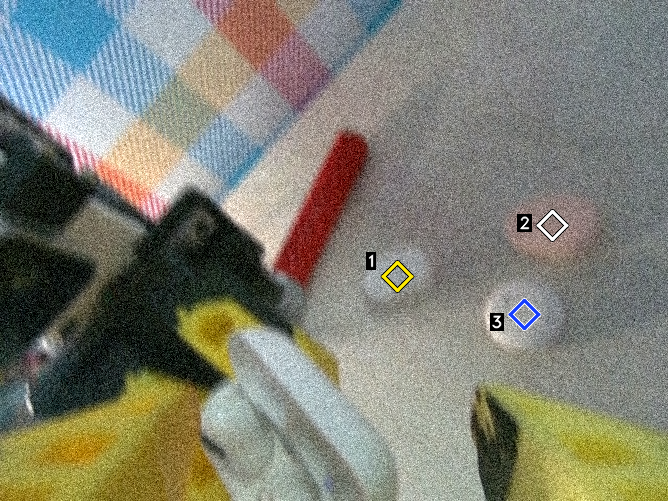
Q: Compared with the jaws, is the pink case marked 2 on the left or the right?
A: right
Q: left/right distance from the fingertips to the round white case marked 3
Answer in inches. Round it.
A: right: 5
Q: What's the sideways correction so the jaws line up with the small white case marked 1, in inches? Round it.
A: right: 2
